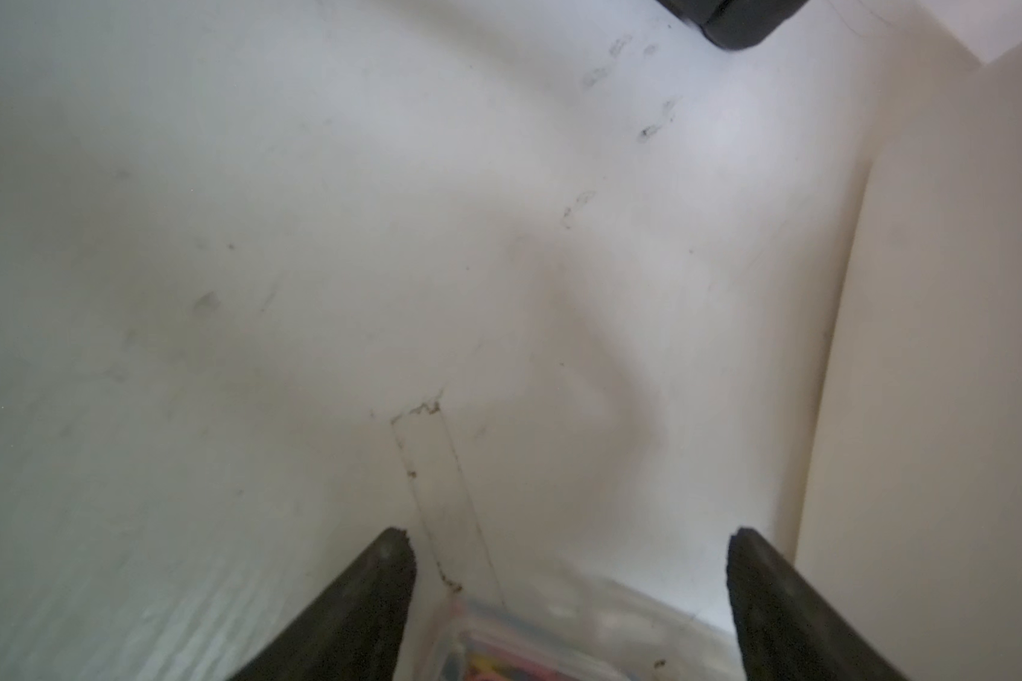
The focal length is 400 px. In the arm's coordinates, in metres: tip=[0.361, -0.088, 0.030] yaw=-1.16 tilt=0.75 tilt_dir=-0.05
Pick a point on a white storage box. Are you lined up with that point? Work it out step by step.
White storage box: at (945, 530)
Where the gripper would land, going straight down: (548, 530)
Offset right in the image ≈ 0.072 m
Offset up in the image ≈ 0.006 m
Image right, in the arm's axes = (cos(yaw), sin(yaw)) = (cos(-1.16), sin(-1.16)) = (0.399, -0.917)
Image up, in the arm's axes = (-sin(yaw), cos(yaw)) = (0.917, 0.399)
Move = offset right × image right + offset up × image up = 0.072 × (0.399, -0.917) + 0.006 × (0.917, 0.399) = (0.034, -0.064) m
Target = tip + move = (0.361, -0.088) + (0.034, -0.064) = (0.395, -0.152) m
Length of the move = √(0.034² + (-0.064)²) = 0.072 m
Lined up (within 0.02 m)? 0.072 ≥ 0.02, so no
